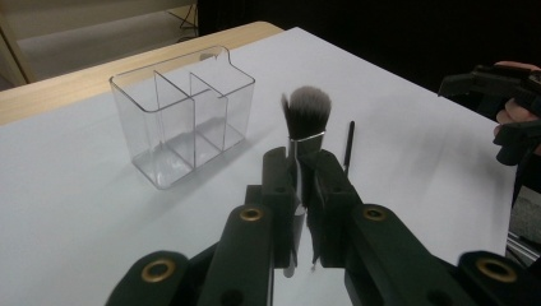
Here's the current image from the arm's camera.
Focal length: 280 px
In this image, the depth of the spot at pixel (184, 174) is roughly 29.3cm.
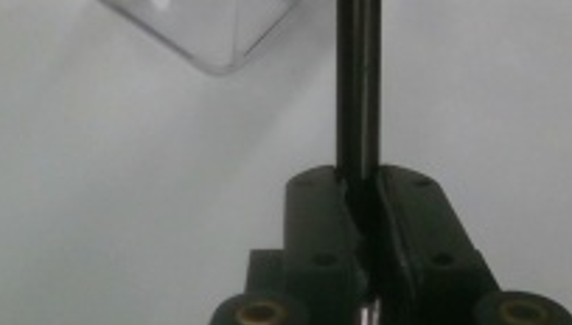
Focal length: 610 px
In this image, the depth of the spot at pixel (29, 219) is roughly 16.9cm.
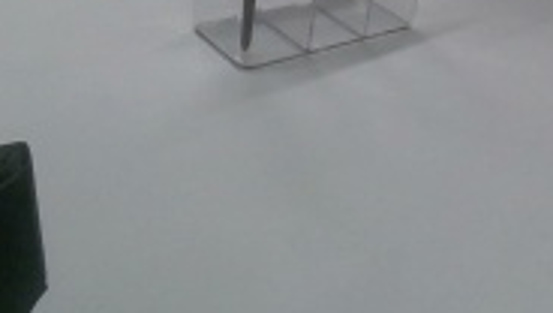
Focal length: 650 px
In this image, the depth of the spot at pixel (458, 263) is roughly 24.4cm.
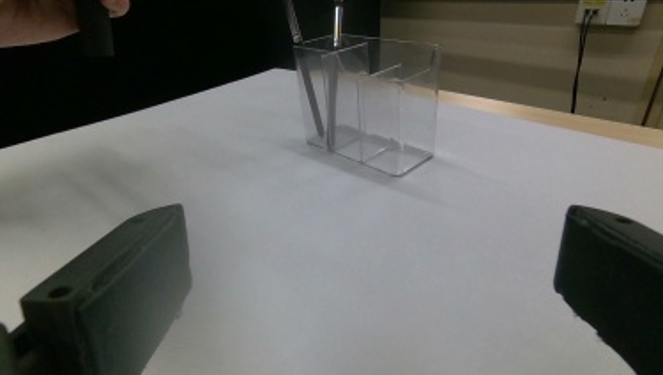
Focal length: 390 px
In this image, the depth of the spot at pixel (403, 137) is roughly 31.5cm.
